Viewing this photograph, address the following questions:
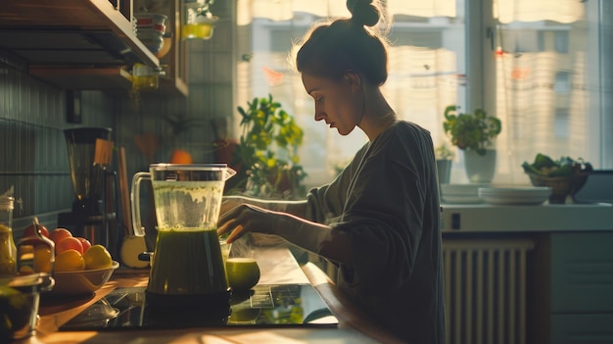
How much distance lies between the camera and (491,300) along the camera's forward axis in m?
2.68

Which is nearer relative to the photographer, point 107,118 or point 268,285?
point 268,285

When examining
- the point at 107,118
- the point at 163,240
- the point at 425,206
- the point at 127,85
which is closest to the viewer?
the point at 163,240

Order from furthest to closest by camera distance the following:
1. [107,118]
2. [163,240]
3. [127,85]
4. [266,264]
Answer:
[107,118] > [127,85] > [266,264] > [163,240]

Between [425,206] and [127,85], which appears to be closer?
[425,206]

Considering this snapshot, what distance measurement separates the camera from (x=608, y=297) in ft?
8.44

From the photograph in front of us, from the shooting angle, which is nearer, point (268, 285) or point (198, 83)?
point (268, 285)

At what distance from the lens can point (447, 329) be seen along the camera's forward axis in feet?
8.75

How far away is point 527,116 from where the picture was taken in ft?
9.67

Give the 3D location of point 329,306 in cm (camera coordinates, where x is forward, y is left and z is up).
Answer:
(120, -4, -24)

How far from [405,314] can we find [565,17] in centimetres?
218

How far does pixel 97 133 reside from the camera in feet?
5.68

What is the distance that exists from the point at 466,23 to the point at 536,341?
4.66 ft

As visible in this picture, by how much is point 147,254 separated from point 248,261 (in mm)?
238

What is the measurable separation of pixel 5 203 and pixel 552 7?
2603 millimetres

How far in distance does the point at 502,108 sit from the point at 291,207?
153cm

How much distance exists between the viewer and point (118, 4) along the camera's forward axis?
135 centimetres

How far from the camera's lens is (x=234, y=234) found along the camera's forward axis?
124 cm

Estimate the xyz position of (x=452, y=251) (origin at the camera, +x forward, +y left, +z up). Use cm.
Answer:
(266, -59, -32)

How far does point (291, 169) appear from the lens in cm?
265

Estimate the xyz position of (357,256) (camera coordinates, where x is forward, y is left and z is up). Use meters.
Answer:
(1.20, -0.09, -0.15)

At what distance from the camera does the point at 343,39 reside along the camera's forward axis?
4.71ft

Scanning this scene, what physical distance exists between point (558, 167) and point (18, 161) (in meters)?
2.06
